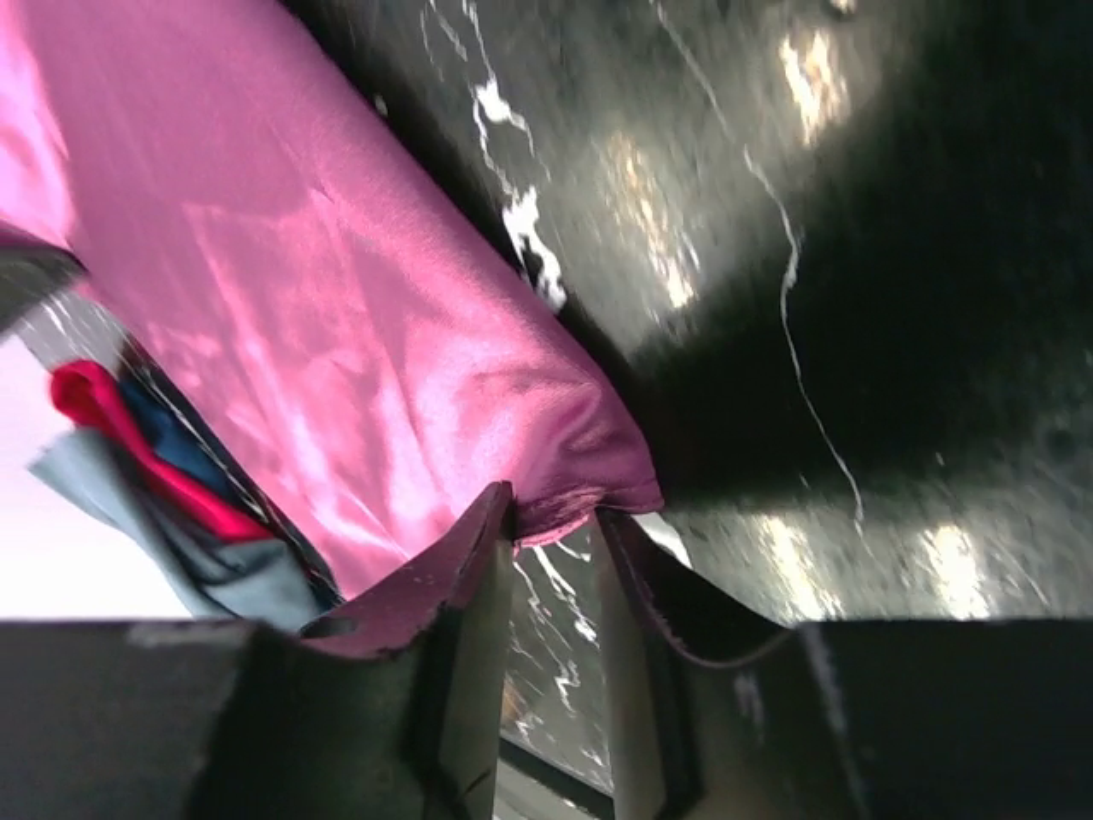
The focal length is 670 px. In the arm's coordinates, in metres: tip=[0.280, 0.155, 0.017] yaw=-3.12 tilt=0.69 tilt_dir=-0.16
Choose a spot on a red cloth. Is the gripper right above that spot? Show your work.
Red cloth: pixel (86, 393)
Where the gripper would land: (545, 504)
Offset right in the image ≈ -0.341 m
Offset up in the image ≈ -0.139 m, after correcting for the viewing angle (in raw pixels, the point is above the landing spot)
Image right, in the arm's axes = (cos(yaw), sin(yaw)) = (cos(-3.12), sin(-3.12)) = (-1.000, -0.022)
Image up, in the arm's axes = (-sin(yaw), cos(yaw)) = (0.022, -1.000)
Move = offset right × image right + offset up × image up = -0.341 × (-1.000, -0.022) + (-0.139) × (0.022, -1.000) = (0.338, 0.147) m
Goal = tip + move = (0.280, 0.155) + (0.338, 0.147) = (0.618, 0.302) m
Length of the move = √(0.338² + 0.147²) = 0.369 m
Lined up (within 0.02 m)? 0.369 ≥ 0.02, so no
